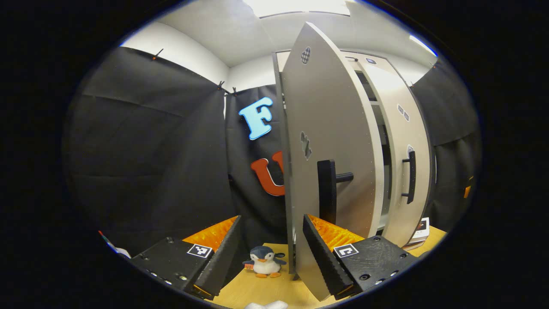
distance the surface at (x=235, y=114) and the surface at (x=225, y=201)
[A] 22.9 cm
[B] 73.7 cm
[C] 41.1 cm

B

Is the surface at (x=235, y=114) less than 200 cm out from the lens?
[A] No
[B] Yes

B

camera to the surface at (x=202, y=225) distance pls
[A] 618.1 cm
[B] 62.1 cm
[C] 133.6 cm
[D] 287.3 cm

B

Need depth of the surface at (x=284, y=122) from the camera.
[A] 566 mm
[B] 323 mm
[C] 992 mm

B

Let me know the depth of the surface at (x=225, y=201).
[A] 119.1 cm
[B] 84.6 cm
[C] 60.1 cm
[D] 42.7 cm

B

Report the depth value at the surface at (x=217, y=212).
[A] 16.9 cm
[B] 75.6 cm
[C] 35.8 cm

B

